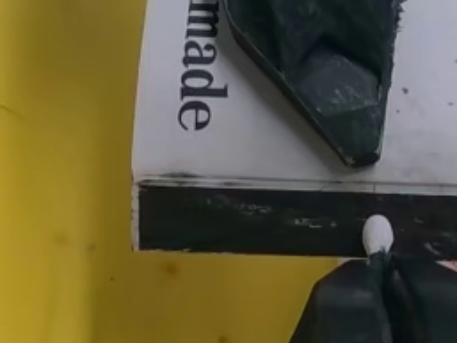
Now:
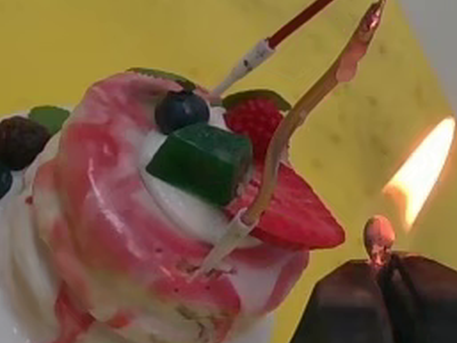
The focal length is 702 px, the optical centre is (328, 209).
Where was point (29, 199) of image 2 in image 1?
out of view
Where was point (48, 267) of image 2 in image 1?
out of view
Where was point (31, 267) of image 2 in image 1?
out of view
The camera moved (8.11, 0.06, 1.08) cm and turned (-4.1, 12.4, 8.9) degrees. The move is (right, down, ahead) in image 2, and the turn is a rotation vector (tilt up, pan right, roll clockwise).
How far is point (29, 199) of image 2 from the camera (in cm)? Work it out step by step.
Match in image 1: out of view, so can't triangulate
Depth ≈ 20.2 cm
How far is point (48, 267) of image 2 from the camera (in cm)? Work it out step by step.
Match in image 1: out of view, so can't triangulate
Depth ≈ 19.3 cm
